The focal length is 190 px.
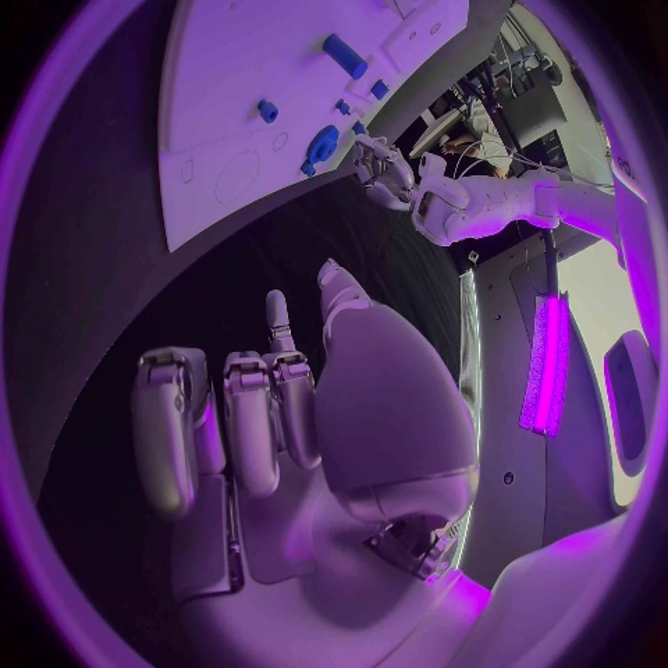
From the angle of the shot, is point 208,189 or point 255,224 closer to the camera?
point 208,189

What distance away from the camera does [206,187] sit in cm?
14.3

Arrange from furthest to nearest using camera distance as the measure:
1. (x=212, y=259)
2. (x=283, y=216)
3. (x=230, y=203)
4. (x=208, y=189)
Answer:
1. (x=283, y=216)
2. (x=212, y=259)
3. (x=230, y=203)
4. (x=208, y=189)

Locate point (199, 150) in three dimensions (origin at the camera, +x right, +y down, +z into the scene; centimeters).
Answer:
(-10.6, -12.0, 10.3)

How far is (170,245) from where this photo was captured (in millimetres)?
153

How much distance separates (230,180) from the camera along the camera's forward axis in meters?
0.166

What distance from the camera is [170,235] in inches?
5.65

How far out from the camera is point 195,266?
246 millimetres

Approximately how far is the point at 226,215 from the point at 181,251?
0.077m

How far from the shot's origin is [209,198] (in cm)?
16.0

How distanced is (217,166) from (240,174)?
0.137 feet

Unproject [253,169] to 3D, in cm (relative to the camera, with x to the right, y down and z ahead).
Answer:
(-9.1, -16.0, 18.4)

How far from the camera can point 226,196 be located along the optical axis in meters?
0.182

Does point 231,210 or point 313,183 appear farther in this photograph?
point 313,183

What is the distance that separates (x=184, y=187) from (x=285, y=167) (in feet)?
0.535

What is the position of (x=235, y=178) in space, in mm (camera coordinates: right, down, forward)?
(-107, -143, 172)

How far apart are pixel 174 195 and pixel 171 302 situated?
0.157 m

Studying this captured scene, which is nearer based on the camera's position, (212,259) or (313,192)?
(212,259)

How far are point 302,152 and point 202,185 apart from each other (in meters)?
0.163

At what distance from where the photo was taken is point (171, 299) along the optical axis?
220mm

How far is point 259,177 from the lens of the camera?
206mm

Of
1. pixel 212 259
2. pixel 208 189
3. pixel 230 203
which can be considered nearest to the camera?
pixel 208 189

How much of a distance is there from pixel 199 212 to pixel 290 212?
27.0 cm
